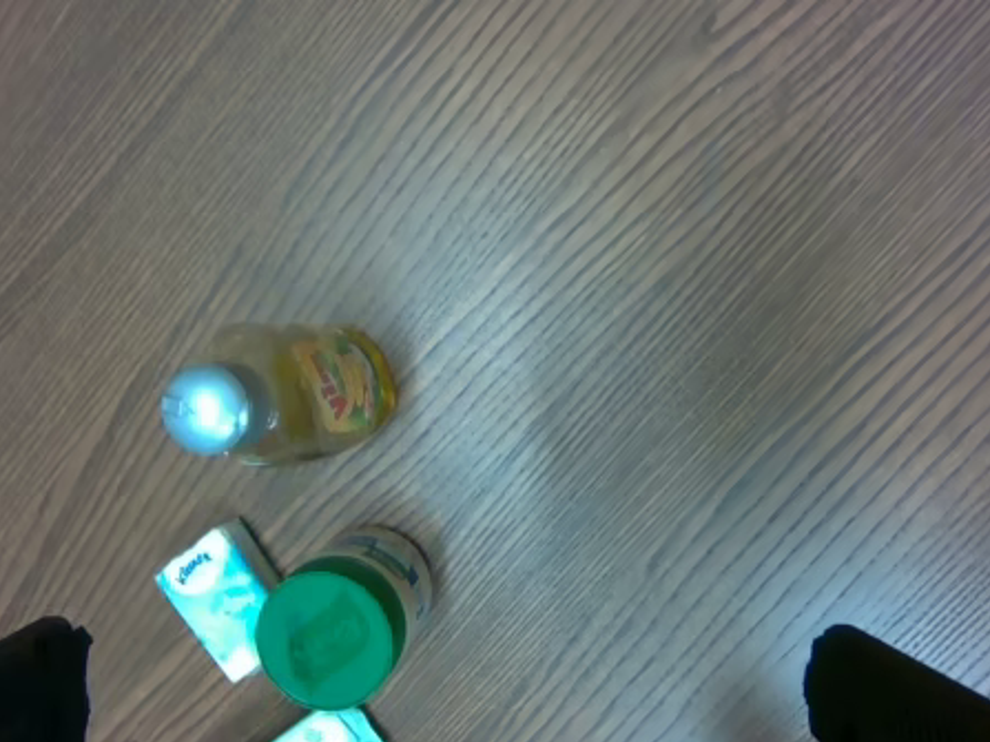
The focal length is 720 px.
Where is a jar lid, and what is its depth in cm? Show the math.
Pixel: (326, 643)
Edges: (275, 590), (375, 690)
Apparent span = sqrt((375 - 275)**2 + (690 - 590)**2) = 141 px
Actual span ~ 6.4 cm
Depth = focal length * actual span / apparent span = 720 * 6.4 / 141 = 32.7 cm
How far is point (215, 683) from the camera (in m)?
0.427
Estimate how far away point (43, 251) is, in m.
0.426
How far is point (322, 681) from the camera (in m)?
0.326
